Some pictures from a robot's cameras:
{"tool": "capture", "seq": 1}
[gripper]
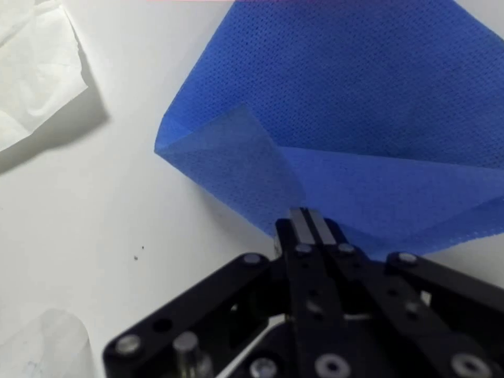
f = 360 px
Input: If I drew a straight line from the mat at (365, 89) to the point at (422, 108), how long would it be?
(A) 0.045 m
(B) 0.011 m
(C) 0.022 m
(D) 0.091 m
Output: (A)
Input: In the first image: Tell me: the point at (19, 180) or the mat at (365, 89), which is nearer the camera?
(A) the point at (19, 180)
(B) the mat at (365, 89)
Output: (B)
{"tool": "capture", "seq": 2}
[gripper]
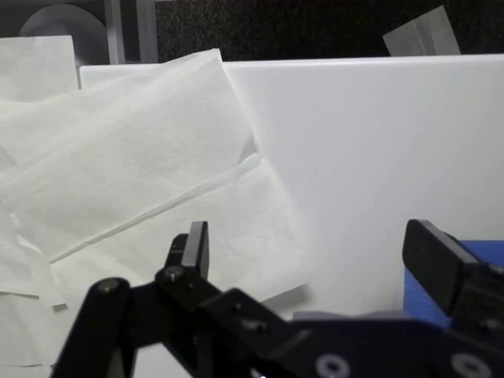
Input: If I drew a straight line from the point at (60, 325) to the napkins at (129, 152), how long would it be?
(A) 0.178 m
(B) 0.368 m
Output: (A)
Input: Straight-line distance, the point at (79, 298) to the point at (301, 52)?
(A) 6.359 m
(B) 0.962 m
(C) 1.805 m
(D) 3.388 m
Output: (B)
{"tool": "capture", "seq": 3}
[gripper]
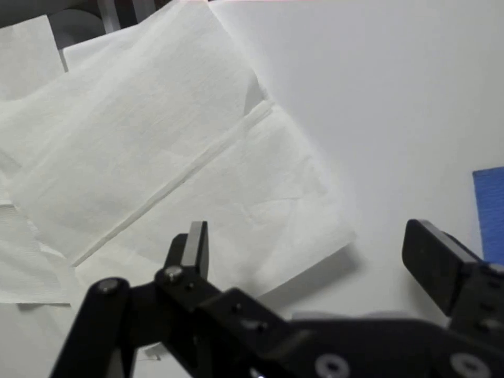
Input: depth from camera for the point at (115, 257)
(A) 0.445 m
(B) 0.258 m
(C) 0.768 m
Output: (B)
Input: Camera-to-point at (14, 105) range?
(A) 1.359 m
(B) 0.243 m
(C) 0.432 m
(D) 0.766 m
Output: (B)
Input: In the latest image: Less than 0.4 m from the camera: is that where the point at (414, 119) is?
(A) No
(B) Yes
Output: (B)
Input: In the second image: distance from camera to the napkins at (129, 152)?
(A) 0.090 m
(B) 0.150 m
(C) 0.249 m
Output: (C)
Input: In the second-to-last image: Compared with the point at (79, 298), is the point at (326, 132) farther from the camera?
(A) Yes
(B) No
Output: (B)
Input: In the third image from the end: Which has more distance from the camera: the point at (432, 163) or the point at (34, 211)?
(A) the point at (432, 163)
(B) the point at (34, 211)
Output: (B)
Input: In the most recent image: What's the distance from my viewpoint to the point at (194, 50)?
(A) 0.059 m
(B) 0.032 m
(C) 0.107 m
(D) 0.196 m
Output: (D)
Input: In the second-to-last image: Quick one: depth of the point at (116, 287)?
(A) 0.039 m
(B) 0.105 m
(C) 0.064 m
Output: (B)
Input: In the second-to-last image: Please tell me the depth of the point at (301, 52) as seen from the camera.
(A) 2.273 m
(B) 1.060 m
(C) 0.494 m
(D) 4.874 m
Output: (B)
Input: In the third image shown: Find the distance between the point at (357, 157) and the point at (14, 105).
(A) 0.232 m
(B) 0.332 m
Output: (A)
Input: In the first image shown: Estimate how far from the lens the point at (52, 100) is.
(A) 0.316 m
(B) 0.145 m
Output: (A)
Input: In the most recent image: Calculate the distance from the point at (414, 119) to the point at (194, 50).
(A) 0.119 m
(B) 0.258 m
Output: (A)
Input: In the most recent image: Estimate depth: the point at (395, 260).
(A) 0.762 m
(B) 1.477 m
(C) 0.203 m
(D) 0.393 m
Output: (C)
